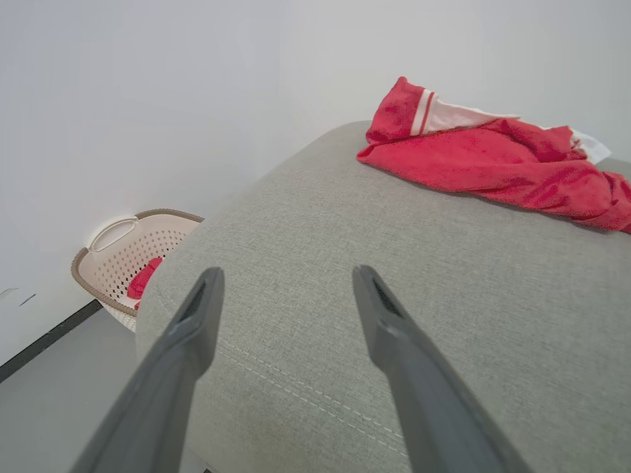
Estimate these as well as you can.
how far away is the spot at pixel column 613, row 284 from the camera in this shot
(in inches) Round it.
10 in
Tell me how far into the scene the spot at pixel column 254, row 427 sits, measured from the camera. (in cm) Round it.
21 cm
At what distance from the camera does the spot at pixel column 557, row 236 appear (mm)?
290 mm
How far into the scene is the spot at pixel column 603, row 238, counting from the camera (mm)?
289 mm
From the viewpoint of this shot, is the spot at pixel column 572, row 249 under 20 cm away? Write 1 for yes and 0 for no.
0
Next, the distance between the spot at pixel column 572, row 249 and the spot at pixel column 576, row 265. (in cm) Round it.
2 cm
